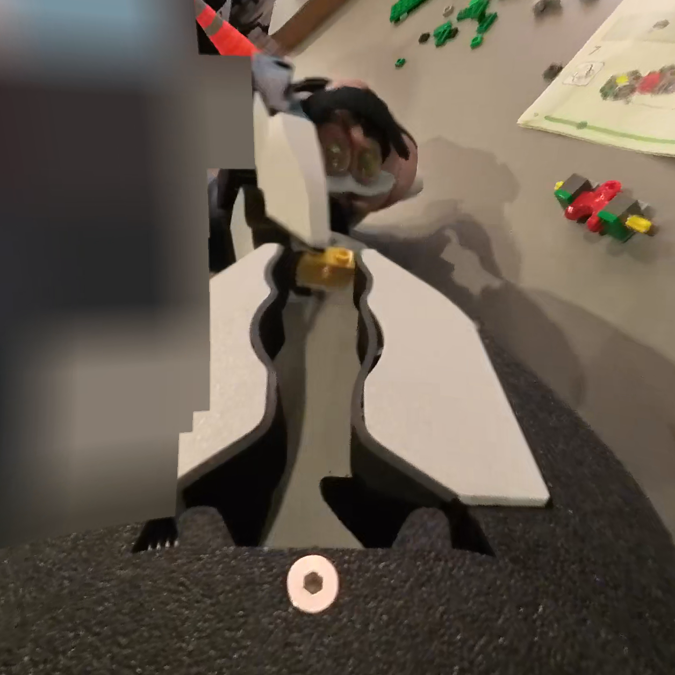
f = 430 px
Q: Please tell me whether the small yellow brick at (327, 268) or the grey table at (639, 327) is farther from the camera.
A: The grey table sits farther back.
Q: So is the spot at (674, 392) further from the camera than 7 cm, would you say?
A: yes
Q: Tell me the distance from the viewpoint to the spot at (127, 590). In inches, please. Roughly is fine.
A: 2 in from the camera.
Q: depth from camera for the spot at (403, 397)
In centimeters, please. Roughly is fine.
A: 8 cm.
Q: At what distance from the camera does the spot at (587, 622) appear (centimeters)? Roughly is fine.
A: It's 5 cm away.
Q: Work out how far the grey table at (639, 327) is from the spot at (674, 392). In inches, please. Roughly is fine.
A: About 1 in apart.
